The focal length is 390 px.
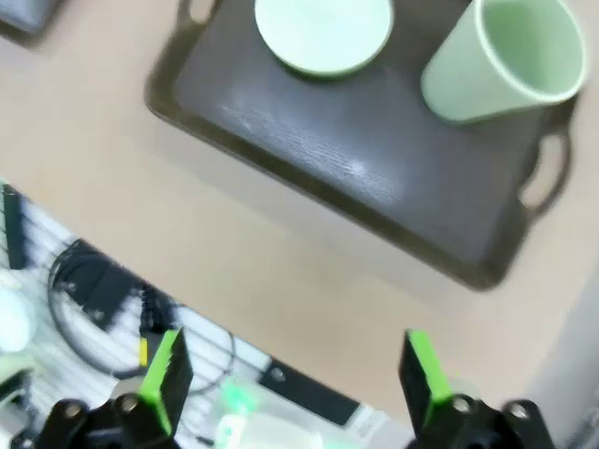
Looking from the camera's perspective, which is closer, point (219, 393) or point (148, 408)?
point (148, 408)

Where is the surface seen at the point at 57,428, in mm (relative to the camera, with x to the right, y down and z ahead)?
(-60, 51, 74)

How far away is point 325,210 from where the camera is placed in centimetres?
37.1

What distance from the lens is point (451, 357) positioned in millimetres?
378

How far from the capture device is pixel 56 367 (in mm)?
563

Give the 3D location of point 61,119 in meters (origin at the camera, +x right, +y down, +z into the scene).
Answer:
(-0.266, -0.119, 0.369)

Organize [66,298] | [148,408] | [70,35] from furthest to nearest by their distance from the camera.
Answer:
[66,298]
[70,35]
[148,408]

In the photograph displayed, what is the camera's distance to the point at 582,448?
121.9cm

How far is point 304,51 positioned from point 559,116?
0.27 meters

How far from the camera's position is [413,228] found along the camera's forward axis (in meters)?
0.36

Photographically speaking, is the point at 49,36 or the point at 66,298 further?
the point at 66,298

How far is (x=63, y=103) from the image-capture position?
0.37 m

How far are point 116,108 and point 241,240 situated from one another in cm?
19.4

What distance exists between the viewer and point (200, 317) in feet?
1.77

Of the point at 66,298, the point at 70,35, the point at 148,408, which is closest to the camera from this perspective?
the point at 148,408

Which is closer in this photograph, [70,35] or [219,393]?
[70,35]

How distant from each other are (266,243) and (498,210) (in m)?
0.24

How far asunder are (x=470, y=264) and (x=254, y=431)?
36.9cm

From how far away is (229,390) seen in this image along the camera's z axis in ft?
1.77

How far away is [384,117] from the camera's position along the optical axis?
35.4 centimetres

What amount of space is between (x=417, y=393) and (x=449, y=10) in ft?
1.24

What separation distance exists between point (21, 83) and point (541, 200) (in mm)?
611

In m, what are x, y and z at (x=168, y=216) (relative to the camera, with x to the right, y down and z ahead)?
(-0.132, -0.008, 0.378)
